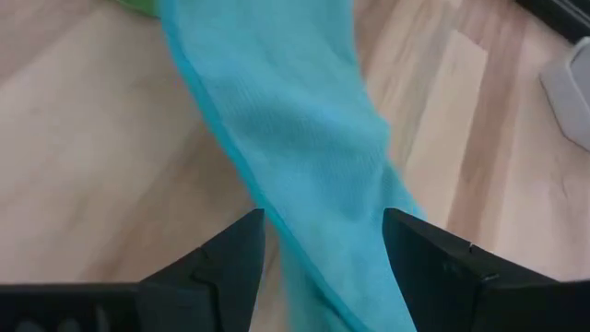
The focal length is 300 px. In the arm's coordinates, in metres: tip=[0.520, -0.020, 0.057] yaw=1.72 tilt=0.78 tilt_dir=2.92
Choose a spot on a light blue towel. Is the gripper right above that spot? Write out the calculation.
Light blue towel: pixel (265, 55)
Going straight down, the gripper lands at: (285, 234)
Gap right in the image ≈ -0.016 m
Gap up in the image ≈ 0.102 m
Image right, in the arm's axes = (cos(yaw), sin(yaw)) = (cos(1.72), sin(1.72)) = (-0.149, 0.989)
Image up, in the arm's axes = (-sin(yaw), cos(yaw)) = (-0.989, -0.149)
Move = gap right * image right + gap up * image up = -0.016 * (-0.149, 0.989) + 0.102 * (-0.989, -0.149) = (-0.098, -0.031) m
Goal = tip + move = (0.520, -0.020) + (-0.098, -0.031) = (0.422, -0.051) m
Distance to move = sqrt((-0.098)^2 + (-0.031)^2) = 0.103 m
Lined up (within 0.02 m)? 0.103 >= 0.02, so no
